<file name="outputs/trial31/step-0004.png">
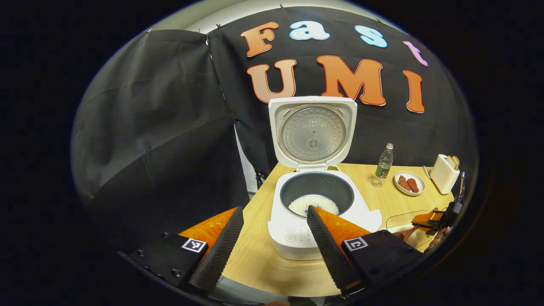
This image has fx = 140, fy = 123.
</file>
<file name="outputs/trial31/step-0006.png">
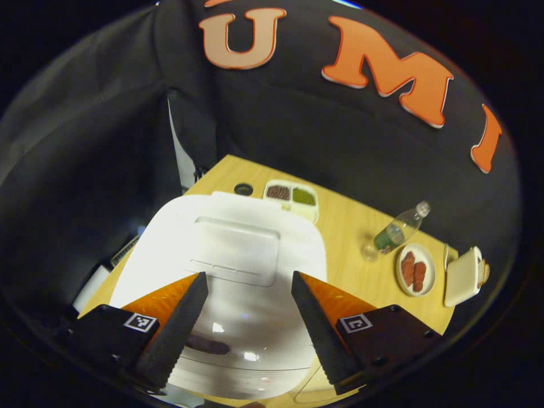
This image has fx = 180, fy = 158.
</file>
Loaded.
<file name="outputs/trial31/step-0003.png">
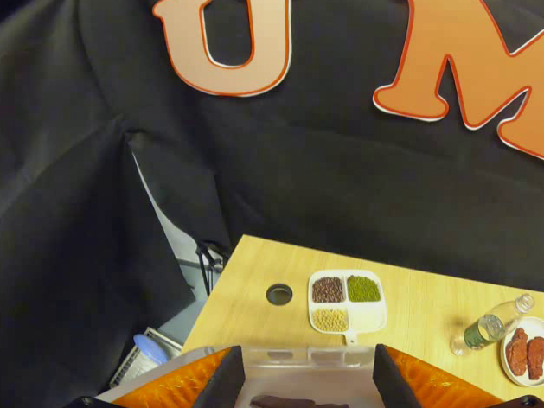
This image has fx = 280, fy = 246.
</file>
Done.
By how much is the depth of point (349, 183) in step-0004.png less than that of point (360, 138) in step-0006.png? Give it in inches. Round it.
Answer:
3 inches
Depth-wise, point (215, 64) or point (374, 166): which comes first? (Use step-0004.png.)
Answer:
point (374, 166)
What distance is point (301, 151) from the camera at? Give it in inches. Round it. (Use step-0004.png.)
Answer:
16 inches
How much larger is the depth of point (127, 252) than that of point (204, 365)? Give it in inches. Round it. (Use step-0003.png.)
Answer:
28 inches
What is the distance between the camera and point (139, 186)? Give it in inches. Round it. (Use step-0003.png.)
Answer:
32 inches
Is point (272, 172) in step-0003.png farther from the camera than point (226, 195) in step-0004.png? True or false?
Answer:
false
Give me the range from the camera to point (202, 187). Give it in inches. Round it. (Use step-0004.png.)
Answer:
28 inches
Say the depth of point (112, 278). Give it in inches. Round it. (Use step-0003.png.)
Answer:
29 inches
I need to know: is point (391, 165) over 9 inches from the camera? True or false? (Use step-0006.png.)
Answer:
true
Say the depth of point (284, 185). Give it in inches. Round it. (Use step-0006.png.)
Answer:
23 inches
